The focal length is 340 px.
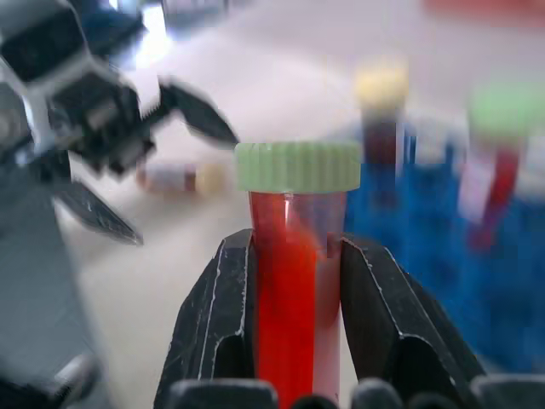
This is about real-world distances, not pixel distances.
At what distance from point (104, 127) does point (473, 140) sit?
0.699 feet

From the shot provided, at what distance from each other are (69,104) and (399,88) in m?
0.20

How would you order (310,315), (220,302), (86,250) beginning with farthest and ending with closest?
(86,250) > (310,315) > (220,302)

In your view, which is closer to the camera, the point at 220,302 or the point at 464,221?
the point at 220,302

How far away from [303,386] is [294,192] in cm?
5.3

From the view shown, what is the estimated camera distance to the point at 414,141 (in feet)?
0.81

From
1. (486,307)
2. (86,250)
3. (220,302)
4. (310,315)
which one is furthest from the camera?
(86,250)

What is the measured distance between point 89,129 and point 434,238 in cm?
21.8

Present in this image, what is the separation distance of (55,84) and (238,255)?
185 mm

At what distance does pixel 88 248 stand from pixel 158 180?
0.308ft

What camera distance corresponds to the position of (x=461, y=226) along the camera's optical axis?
19.9 centimetres

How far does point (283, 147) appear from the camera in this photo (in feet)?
0.26

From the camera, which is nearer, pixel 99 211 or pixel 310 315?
pixel 310 315

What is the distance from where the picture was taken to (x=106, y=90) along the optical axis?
0.669ft

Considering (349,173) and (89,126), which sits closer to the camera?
(349,173)

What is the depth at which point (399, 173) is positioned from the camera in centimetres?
23.2

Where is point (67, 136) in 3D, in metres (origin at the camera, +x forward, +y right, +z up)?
(0.200, -0.120, 0.040)

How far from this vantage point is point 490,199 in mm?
192

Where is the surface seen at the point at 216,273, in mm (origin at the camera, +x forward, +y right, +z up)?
(74, -11, -15)

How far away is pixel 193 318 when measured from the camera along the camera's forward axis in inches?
2.43

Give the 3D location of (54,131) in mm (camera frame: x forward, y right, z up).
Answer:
(199, -127, 43)

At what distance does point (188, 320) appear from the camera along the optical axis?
62 millimetres

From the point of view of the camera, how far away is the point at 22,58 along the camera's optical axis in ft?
0.59
